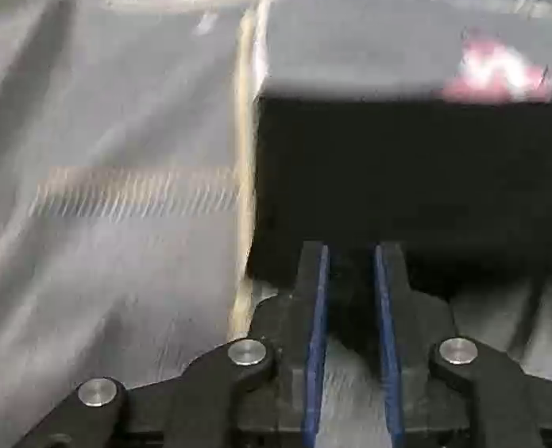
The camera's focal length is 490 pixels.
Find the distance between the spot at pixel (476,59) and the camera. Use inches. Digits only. 10.7
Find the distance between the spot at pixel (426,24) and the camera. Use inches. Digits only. 11.6
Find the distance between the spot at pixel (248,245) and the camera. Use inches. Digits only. 8.1
